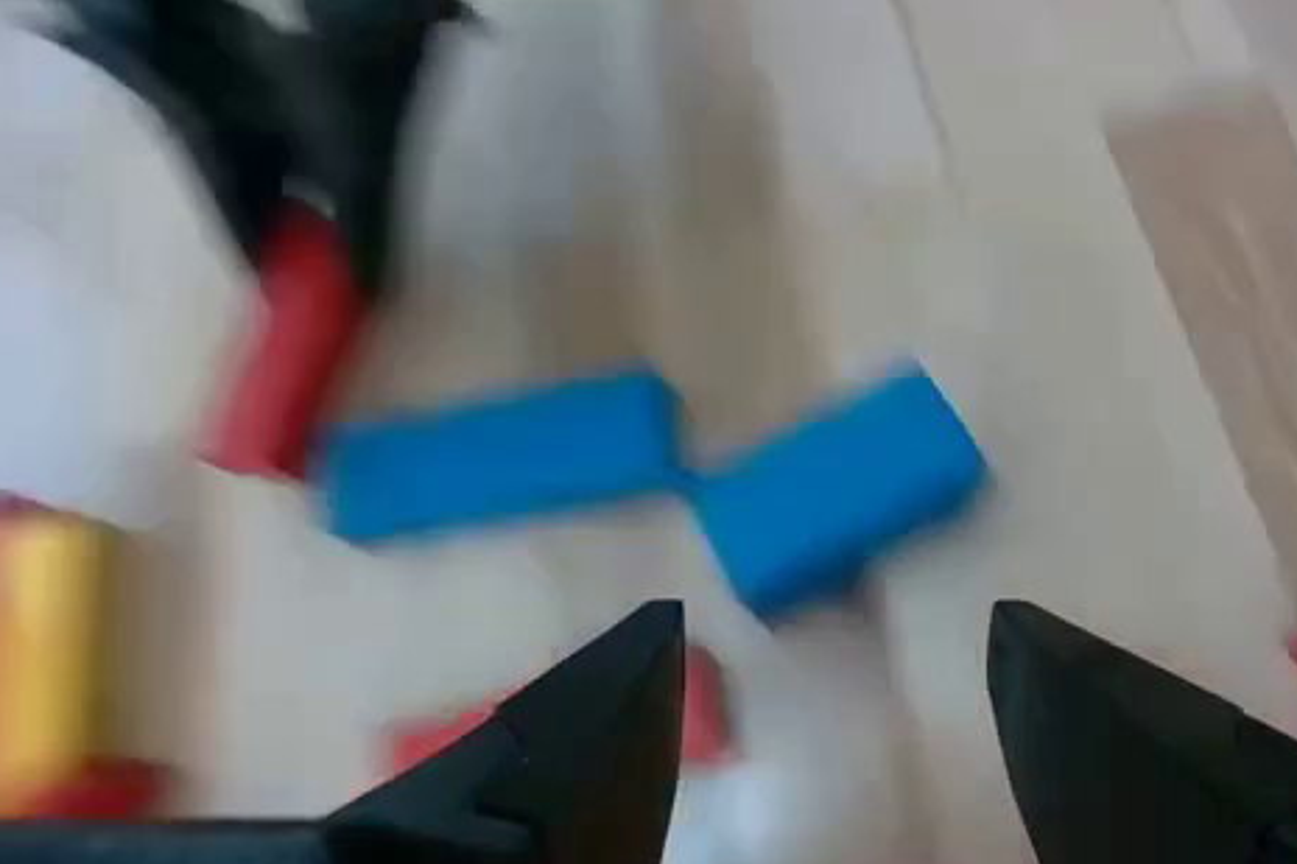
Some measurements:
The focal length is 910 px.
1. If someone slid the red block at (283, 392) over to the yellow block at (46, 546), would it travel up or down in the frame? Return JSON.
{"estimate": "down"}
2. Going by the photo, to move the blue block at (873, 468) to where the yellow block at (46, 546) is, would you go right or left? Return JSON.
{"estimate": "left"}
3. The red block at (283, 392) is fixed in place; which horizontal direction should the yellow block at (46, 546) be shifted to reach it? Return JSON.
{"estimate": "right"}
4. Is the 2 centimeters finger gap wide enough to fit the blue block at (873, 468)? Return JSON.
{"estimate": false}
